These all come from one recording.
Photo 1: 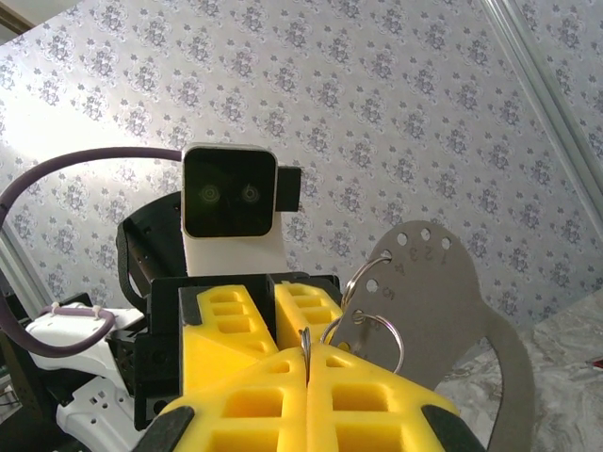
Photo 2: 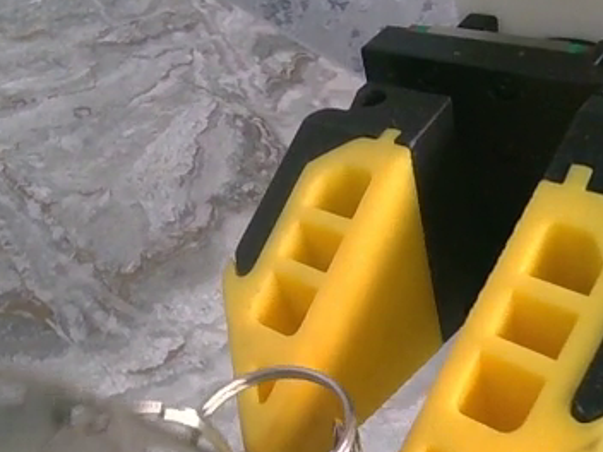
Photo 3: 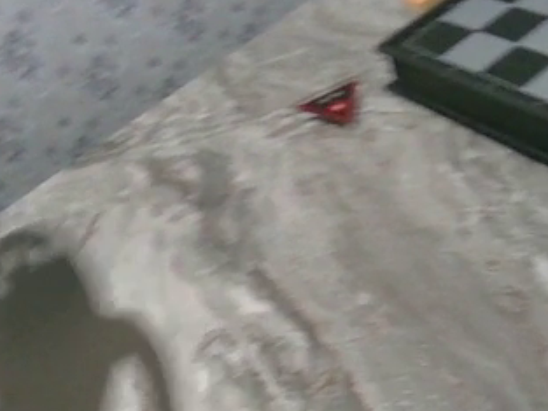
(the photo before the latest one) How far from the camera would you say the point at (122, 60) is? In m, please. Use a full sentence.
Looking through the camera, the point at (122, 60) is about 0.572 meters away.
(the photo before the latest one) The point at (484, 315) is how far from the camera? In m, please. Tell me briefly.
The point at (484, 315) sits 0.099 meters from the camera.
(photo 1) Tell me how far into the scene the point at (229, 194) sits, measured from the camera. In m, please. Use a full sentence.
Relative to the camera, the point at (229, 194) sits at a depth of 0.171 meters.
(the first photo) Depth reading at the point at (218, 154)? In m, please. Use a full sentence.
The z-distance from the camera to the point at (218, 154) is 0.165 meters.
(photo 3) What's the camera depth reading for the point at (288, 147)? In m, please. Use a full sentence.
The z-distance from the camera to the point at (288, 147) is 0.585 meters.
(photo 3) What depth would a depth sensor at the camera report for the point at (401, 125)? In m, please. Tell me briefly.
The depth of the point at (401, 125) is 0.557 meters.
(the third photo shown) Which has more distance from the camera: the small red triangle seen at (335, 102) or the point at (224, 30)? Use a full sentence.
Between the point at (224, 30) and the small red triangle seen at (335, 102), the object deeper in the scene is the point at (224, 30).
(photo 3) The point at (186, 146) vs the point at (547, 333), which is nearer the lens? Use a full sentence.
Looking at the point at (186, 146) and the point at (547, 333), what sits nearer the lens is the point at (547, 333).
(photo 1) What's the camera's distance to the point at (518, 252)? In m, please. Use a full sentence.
The point at (518, 252) lies at roughly 0.711 meters from the camera.
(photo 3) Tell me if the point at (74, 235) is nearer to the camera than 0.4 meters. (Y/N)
N
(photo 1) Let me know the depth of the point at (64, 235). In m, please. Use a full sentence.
The z-distance from the camera to the point at (64, 235) is 0.706 meters.
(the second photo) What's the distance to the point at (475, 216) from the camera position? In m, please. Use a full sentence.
The distance from the camera to the point at (475, 216) is 0.152 meters.
